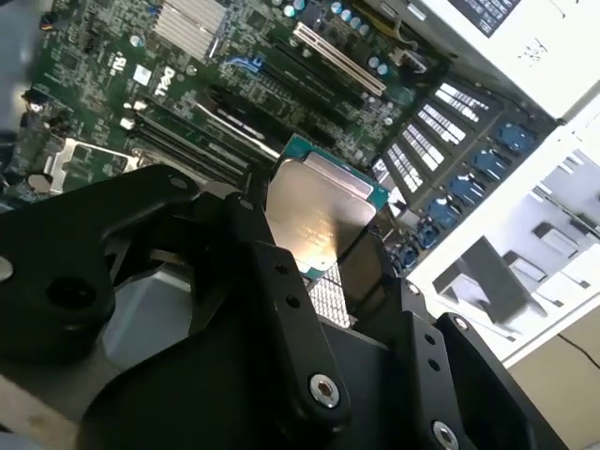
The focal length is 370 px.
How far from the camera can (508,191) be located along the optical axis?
20.2 centimetres

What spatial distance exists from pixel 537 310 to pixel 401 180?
15.1 centimetres

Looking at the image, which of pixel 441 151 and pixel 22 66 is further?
pixel 22 66

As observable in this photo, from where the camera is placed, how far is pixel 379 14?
27.5 centimetres

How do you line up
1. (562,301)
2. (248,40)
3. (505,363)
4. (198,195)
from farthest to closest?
(505,363), (562,301), (248,40), (198,195)

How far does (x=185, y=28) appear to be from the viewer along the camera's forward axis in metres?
0.29

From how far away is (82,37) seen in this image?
296 mm

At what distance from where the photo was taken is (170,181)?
10.6 centimetres

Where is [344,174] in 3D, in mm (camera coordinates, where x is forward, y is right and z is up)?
(137, 17, 18)

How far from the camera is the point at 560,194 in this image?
0.39 metres

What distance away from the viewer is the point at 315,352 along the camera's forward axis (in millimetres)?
69

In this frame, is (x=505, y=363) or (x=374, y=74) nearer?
(x=374, y=74)

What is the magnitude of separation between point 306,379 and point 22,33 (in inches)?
15.19

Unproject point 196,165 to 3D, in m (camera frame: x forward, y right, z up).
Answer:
(0.351, -0.098, 0.056)

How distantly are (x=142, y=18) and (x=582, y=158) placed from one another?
0.43 m

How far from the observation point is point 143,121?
32.8cm

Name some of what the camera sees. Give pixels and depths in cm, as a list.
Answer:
- cpu (319,211): 14.5 cm
- motherboard (187,85): 31.5 cm
